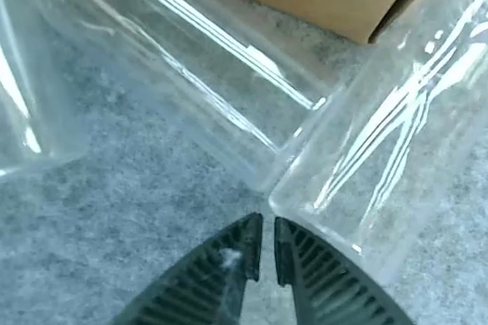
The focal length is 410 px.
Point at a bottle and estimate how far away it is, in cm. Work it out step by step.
Location: (365, 183)
Edges: (364, 70), (472, 140)
Size in the image = √((472 - 364)² + (140 - 70)²) = 129 px
Actual size ≈ 4.8 cm
Distance = focal length · actual size / size in the image = 410 · 4.8 / 129 = 15.3 cm
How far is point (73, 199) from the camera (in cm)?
13.1
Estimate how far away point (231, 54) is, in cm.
14.5
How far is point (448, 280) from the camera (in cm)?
14.3
